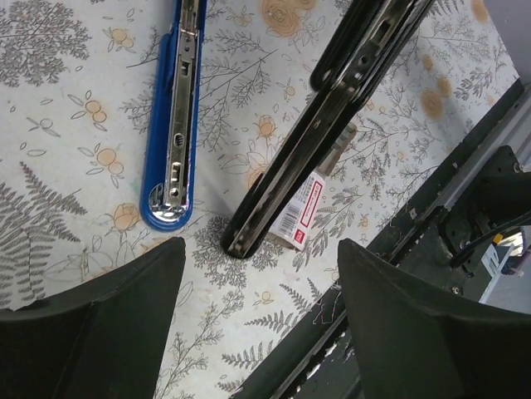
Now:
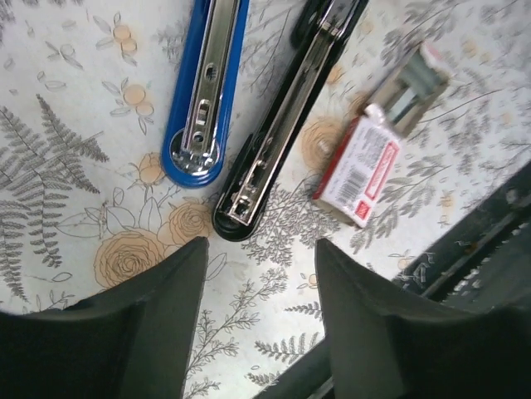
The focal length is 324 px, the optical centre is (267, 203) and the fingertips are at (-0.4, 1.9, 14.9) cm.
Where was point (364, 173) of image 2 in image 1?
[298, 206]
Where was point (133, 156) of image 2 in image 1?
[108, 208]
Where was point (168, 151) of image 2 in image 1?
[147, 204]
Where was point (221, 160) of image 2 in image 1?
[190, 208]
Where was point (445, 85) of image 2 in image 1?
[355, 132]
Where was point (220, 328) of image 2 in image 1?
[191, 346]
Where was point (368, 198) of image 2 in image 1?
[303, 226]
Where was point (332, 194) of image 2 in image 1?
[275, 225]
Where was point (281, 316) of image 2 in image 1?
[242, 330]
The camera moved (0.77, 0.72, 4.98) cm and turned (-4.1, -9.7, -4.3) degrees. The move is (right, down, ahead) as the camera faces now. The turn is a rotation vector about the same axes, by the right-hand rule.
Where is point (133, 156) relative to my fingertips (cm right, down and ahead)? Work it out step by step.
In image 1: (108, 208)
Lens distortion: small
Without the rotation = (108, 208) rotated by (4.1, 9.7, 4.3) degrees = (172, 176)
Disparity in x = 172 - 133 = 39 px
Pixels from centre = 172 - 267 = -95 px
Depth = (focal length * move right - pixels from centre * move ahead) / disparity = (324 * 0.77 - (-95) * 4.98) / 39 = (249.48 - (-473.1)) / 39 = 722.58 / 39 = 18.5 cm
Right of the camera = (x - centre x) * depth / focal length = (133 - 267) * 18.5 / 324 = -7.7 cm
Down from the camera = (y - centre y) * depth / focal length = (156 - 203) * 18.5 / 324 = -2.7 cm
From the fingertips = (right, down, depth) - fingertips = (-7.7, -2.7, 18.5) - (-0.4, 1.9, 14.9) = (-7.3, -4.6, 3.6) cm
Between the fingers? no
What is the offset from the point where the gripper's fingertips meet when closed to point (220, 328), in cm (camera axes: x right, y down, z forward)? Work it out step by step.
In image 1: (191, 346)
Lens distortion: small
Without the rotation = (191, 346) rotated by (4.1, 9.7, 4.3) degrees = (239, 312)
Disparity in x = 239 - 220 = 19 px
Pixels from centre = 239 - 267 = -28 px
Depth = (focal length * move right - pixels from centre * move ahead) / disparity = (324 * 0.77 - (-28) * 4.98) / 19 = (249.48 - (-139.44)) / 19 = 388.92 / 19 = 20.5 cm
Right of the camera = (x - centre x) * depth / focal length = (220 - 267) * 20.5 / 324 = -3.0 cm
Down from the camera = (y - centre y) * depth / focal length = (328 - 203) * 20.5 / 324 = 7.9 cm
From the fingertips = (right, down, depth) - fingertips = (-3.0, 7.9, 20.5) - (-0.4, 1.9, 14.9) = (-2.6, 6.0, 5.6) cm
Between the fingers? no
